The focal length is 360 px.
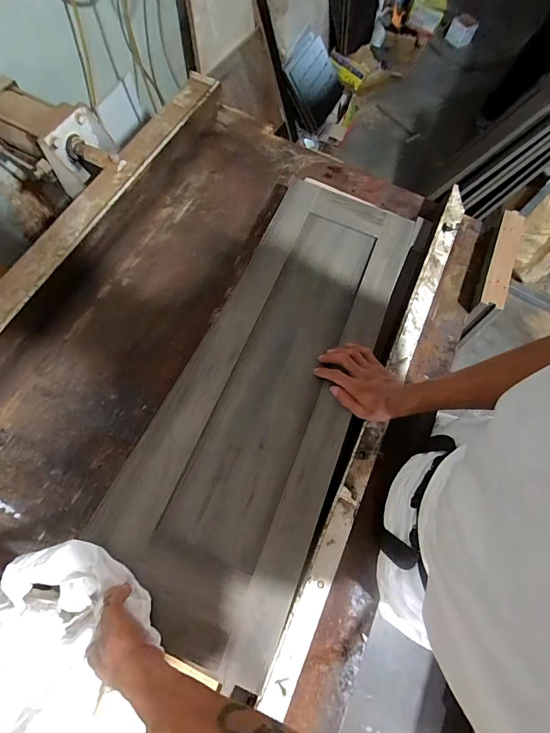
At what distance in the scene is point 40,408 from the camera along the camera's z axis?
2.038 ft

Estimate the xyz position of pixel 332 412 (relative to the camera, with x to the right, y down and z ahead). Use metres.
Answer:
(0.096, 0.077, 0.596)

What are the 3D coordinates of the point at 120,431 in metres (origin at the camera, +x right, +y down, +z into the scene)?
(-0.267, 0.113, 0.618)

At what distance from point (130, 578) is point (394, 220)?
824mm

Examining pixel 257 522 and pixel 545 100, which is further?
pixel 545 100

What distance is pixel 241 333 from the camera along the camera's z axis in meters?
0.643

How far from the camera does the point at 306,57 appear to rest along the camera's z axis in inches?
76.13

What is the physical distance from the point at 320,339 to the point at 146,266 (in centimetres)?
39.2

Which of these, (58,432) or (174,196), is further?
(174,196)

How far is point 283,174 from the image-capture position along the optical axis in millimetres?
883

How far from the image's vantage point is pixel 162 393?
2.145 feet

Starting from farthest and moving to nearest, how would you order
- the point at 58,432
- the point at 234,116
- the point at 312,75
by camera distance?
1. the point at 312,75
2. the point at 234,116
3. the point at 58,432

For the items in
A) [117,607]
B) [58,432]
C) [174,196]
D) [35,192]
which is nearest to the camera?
[117,607]

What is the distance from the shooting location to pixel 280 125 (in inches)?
73.78

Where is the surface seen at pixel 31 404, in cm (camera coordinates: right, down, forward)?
(-42.4, 6.6, 62.2)

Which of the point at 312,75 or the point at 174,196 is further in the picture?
the point at 312,75

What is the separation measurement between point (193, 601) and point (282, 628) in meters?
0.124

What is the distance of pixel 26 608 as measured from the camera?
1.487 feet

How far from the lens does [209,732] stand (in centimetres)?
29.9

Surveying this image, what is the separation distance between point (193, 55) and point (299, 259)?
1.150 m

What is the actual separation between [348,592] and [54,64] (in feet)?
4.496

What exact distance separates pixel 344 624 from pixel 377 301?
21.58 inches

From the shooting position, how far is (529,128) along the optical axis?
128.5cm
